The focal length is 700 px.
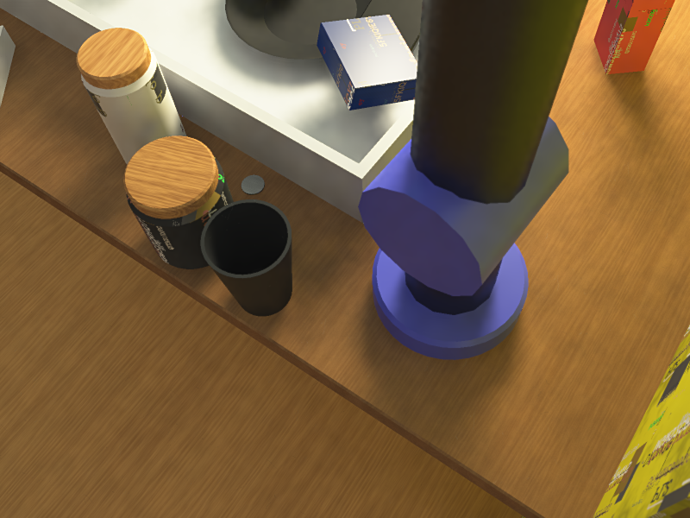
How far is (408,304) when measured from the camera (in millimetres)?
596

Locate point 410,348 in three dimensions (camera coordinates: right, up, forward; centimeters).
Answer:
(5.7, -7.8, 60.7)

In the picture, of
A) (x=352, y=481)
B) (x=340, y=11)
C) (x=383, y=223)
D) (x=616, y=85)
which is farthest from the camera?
(x=352, y=481)

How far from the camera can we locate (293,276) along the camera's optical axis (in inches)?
25.80

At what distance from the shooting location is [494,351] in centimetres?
60.8

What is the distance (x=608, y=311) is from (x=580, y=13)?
358 mm

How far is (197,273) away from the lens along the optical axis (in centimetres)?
66.3

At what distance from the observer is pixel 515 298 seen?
59.4 centimetres

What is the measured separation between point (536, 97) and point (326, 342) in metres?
0.324

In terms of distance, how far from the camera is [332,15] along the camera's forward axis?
0.811 metres

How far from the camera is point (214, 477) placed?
1.284 m

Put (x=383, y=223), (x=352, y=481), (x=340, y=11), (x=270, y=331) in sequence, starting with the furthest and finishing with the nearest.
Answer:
1. (x=352, y=481)
2. (x=340, y=11)
3. (x=270, y=331)
4. (x=383, y=223)

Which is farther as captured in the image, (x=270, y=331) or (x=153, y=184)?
(x=270, y=331)

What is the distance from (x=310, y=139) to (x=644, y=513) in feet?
1.328

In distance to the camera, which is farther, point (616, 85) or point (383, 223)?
point (616, 85)

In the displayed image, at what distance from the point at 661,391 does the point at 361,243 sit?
0.287 meters

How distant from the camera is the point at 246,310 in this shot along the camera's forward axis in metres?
0.634

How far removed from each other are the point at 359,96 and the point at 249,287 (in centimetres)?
22.3

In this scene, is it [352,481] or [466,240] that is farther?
[352,481]

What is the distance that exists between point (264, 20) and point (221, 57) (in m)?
0.070

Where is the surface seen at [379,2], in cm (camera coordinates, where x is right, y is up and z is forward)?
(3.7, 28.0, 76.4)

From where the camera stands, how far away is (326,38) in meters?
0.692

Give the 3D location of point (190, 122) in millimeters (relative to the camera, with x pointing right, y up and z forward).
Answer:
(-167, 147, 754)
